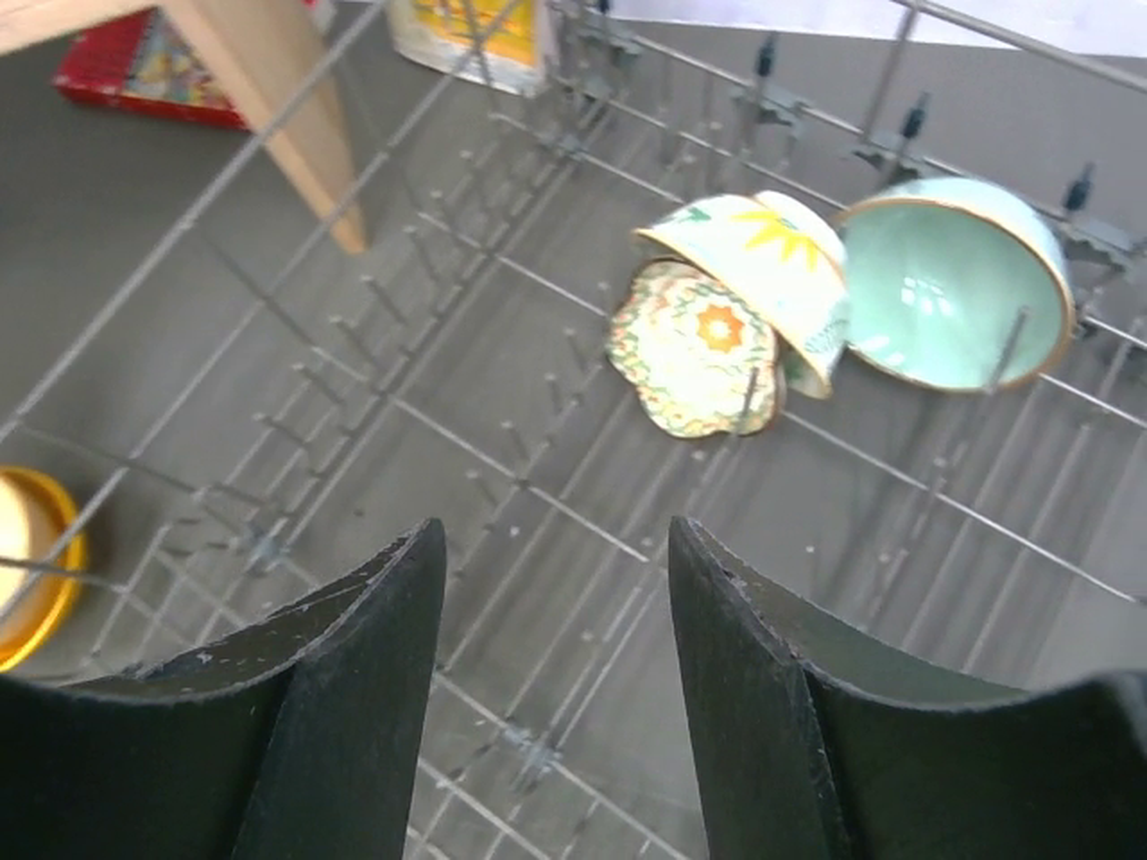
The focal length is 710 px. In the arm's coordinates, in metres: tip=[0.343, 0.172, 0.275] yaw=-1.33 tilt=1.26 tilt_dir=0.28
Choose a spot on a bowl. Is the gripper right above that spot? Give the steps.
Bowl: at (954, 258)
Spot straight below the gripper: (620, 647)
Gap right in the image ≈ 0.176 m
Gap up in the image ≈ 0.174 m
Image right, in the arm's axes = (cos(yaw), sin(yaw)) = (cos(-1.33), sin(-1.33)) = (0.238, -0.971)
Image up, in the arm's axes = (-sin(yaw), cos(yaw)) = (0.971, 0.238)
Move = gap right · image right + gap up · image up = 0.176 · (0.238, -0.971) + 0.174 · (0.971, 0.238) = (0.211, -0.129) m
Target = tip + move = (0.343, 0.172) + (0.211, -0.129) = (0.554, 0.043) m
Distance to move = √(0.211² + (-0.129)²) = 0.247 m
Lined up (within 0.02 m)? 0.247 ≥ 0.02, so no
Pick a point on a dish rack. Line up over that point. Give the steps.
Dish rack: at (341, 402)
Spot straight below the gripper: (620, 647)
Gap right in the image ≈ -0.154 m
Gap up in the image ≈ 0.132 m
Image right, in the arm's axes = (cos(yaw), sin(yaw)) = (cos(-1.33), sin(-1.33)) = (0.238, -0.971)
Image up, in the arm's axes = (-sin(yaw), cos(yaw)) = (0.971, 0.238)
Move = gap right · image right + gap up · image up = -0.154 · (0.238, -0.971) + 0.132 · (0.971, 0.238) = (0.092, 0.181) m
Target = tip + move = (0.343, 0.172) + (0.092, 0.181) = (0.435, 0.353) m
Distance to move = √(0.092² + 0.181²) = 0.203 m
Lined up already (within 0.02 m)? 0.203 ≥ 0.02, so no
